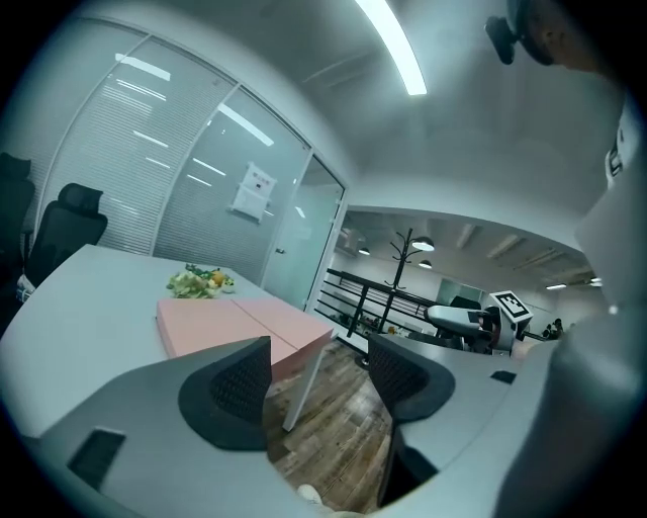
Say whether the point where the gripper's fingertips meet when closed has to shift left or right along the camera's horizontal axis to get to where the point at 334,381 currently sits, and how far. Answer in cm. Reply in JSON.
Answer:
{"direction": "right", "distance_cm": 11.3}

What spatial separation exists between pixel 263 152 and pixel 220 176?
1.643ft

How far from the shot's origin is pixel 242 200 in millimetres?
1280

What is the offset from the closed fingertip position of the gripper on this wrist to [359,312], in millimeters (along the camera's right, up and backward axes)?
(547, -685, -2034)

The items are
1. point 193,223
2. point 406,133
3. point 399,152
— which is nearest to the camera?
point 193,223

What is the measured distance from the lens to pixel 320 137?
1.713 metres

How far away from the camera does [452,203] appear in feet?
5.192

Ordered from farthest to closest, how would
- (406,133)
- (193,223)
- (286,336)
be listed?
(406,133) > (193,223) > (286,336)

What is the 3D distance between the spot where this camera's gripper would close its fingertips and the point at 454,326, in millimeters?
161

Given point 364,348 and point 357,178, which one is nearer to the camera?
point 364,348

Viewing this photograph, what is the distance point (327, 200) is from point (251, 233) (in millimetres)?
1374

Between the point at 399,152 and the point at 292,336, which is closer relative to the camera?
the point at 292,336

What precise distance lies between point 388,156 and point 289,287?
9.475 ft

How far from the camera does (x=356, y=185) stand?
2.517 metres

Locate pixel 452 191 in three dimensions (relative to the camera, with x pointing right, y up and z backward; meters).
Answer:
(1.780, 0.955, -1.597)

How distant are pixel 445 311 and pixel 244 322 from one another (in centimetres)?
44.8

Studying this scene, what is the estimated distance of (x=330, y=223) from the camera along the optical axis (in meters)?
2.460

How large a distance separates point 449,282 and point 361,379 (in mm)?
4479

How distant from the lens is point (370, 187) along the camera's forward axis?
7.704 ft

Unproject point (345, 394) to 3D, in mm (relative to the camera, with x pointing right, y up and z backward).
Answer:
(210, -1169, -1094)

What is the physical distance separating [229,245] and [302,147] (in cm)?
141.8

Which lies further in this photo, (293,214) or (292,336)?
(293,214)

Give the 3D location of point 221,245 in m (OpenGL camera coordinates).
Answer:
(-0.916, 0.152, -1.262)

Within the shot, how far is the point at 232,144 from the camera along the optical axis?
1.044 m

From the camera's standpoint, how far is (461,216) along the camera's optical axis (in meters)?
1.511

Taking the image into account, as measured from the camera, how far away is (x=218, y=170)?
3.440 feet

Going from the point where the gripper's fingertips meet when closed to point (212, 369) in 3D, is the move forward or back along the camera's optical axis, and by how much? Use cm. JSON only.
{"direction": "back", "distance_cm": 6.5}
